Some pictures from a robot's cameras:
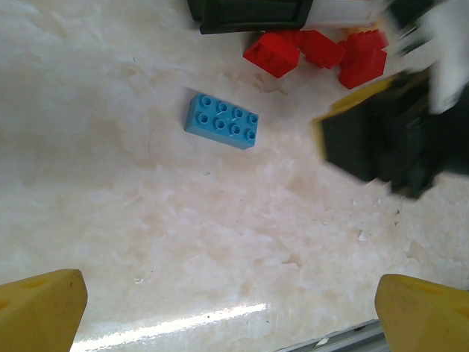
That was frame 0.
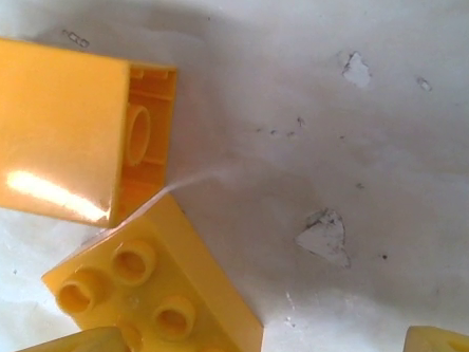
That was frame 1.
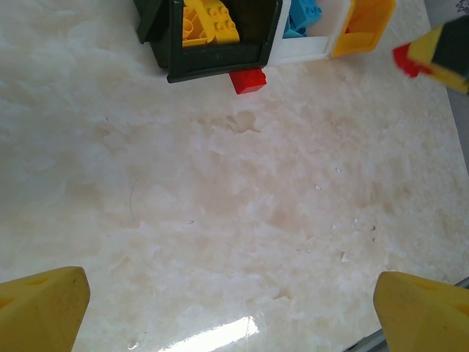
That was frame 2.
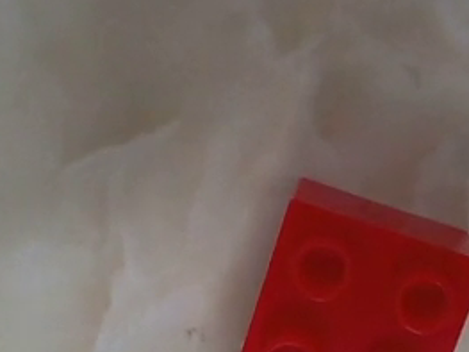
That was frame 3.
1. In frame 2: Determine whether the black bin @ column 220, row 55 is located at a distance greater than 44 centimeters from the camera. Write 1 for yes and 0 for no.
0
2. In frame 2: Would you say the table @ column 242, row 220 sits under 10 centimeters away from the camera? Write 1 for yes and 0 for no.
0
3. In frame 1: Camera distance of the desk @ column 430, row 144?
Looks like 9.9 centimeters.
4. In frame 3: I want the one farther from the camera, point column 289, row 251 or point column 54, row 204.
Point column 54, row 204.
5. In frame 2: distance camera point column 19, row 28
Somewhere near 22.3 centimeters.
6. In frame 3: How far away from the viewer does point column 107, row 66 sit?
It's roughly 12.7 centimeters from the lens.
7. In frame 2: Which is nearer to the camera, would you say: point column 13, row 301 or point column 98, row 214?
That's point column 13, row 301.
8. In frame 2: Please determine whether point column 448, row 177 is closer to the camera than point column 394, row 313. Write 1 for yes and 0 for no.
0
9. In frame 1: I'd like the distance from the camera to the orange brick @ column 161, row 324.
Around 9.6 centimeters.
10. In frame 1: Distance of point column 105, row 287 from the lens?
The camera is 9.7 centimeters from point column 105, row 287.
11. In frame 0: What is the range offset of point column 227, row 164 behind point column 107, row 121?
The gap is 4.8 centimeters.
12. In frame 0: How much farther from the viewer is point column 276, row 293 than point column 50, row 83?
7.5 centimeters farther.
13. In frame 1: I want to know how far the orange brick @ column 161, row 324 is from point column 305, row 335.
The distance is about 4.3 centimeters.
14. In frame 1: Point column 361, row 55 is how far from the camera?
It's 9.6 centimeters away.
